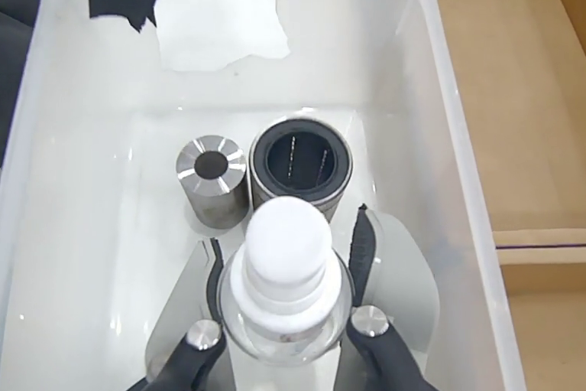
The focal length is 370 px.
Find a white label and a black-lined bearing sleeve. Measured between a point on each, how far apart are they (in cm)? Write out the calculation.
White label: at (221, 30), depth ≈ 21.1 cm
Black-lined bearing sleeve: at (302, 167), depth ≈ 20.4 cm
Difference in the image plane ≈ 9.4 cm
Depth difference = 21.1 - 20.4 = 0.7 cm
Total distance = √(difference in the image plane² + depth difference²) = √(9.4² + 0.7²) = 9.4 cm
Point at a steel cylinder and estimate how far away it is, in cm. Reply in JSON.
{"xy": [212, 177], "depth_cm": 19.8}
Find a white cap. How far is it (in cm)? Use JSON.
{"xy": [289, 232], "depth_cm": 8.0}
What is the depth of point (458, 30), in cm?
31.0
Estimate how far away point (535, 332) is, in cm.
23.1
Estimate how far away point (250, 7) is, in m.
0.198
